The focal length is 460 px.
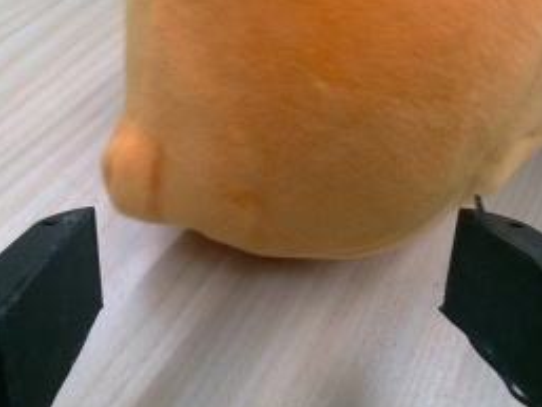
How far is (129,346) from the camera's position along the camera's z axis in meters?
0.123

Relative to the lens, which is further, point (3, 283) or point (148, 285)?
point (148, 285)

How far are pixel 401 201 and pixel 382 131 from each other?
0.68 inches

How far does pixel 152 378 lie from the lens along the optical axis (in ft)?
0.391

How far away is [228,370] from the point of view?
0.403 ft

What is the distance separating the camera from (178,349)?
125 millimetres

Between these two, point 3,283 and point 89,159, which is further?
point 89,159

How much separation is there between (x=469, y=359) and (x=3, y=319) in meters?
0.121

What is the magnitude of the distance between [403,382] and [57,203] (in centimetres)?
12.0

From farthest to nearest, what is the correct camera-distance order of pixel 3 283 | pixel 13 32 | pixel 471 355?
pixel 13 32 > pixel 471 355 > pixel 3 283

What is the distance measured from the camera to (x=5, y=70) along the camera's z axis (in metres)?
0.184

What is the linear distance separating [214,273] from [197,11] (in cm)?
7.8

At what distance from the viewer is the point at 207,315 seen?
0.431 ft

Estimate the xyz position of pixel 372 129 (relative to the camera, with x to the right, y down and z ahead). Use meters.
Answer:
(0.020, -0.015, 0.093)

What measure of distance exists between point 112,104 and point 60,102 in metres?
0.021

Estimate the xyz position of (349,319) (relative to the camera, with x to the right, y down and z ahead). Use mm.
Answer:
(22, 34, 135)

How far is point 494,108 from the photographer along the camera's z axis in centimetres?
9.2

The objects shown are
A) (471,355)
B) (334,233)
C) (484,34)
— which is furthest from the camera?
(471,355)

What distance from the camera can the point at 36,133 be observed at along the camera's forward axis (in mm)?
165

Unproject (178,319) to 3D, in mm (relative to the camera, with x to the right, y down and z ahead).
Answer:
(-27, 33, 130)

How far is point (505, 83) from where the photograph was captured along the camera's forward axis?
9.0 centimetres

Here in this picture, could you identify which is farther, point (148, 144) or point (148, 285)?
point (148, 285)

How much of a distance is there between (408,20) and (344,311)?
83 mm
